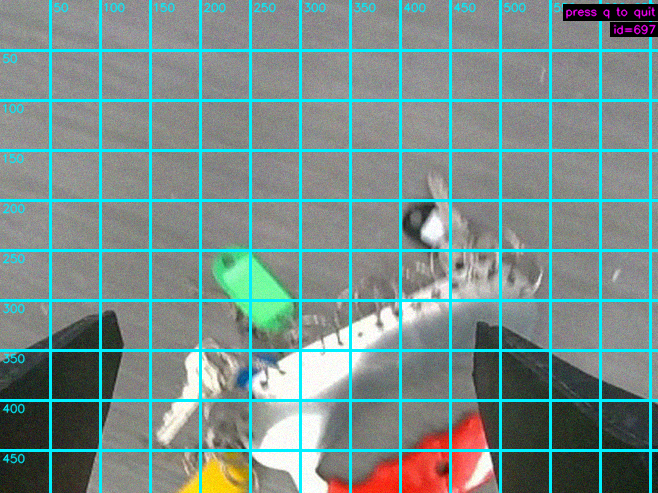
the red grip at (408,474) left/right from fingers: Right: 0.049 m.
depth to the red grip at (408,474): 0.283 m.
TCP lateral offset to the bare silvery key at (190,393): Left: 0.052 m.
